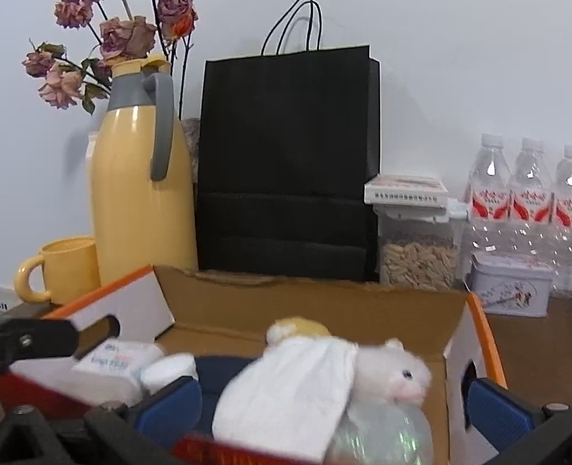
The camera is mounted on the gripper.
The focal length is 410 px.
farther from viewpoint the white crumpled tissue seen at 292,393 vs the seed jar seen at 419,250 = seed jar
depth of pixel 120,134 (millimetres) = 474
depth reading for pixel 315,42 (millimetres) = 618
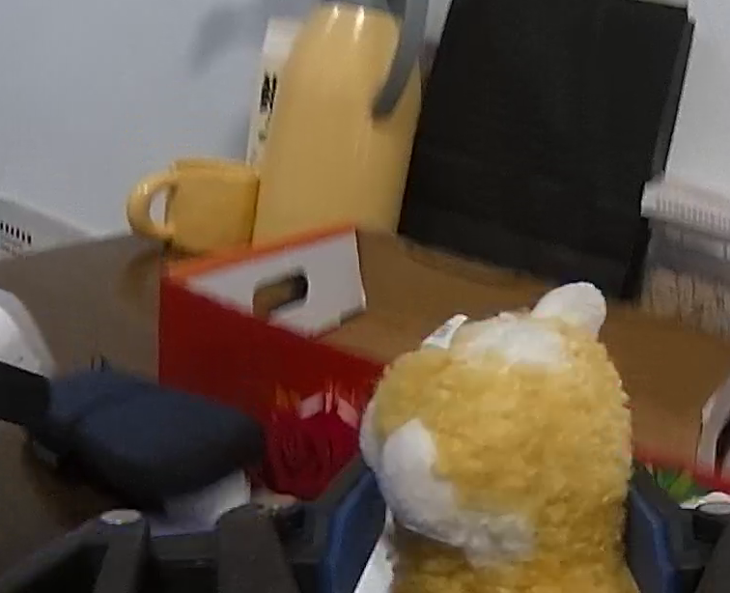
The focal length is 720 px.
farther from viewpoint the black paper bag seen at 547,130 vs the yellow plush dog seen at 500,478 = black paper bag
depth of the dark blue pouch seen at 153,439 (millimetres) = 289
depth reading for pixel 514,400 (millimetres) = 113
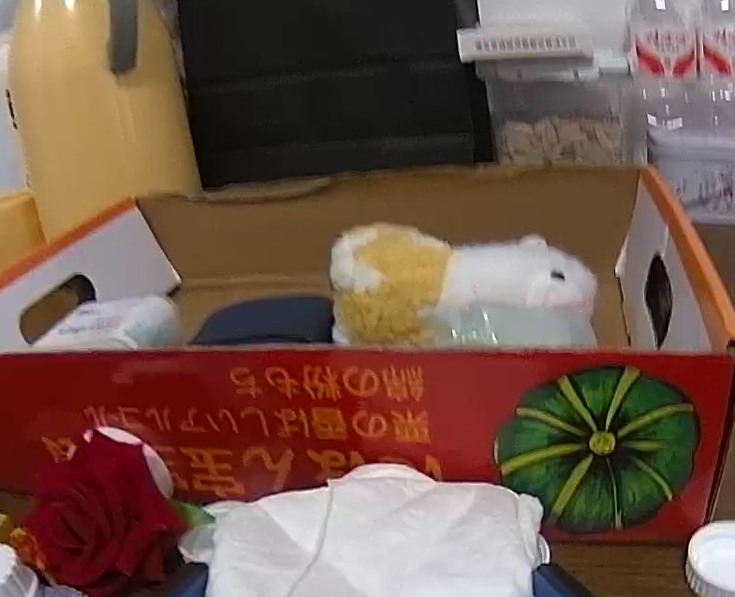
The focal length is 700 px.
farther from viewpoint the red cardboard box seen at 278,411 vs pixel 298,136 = pixel 298,136
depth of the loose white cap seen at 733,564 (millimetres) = 174
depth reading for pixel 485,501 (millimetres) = 141
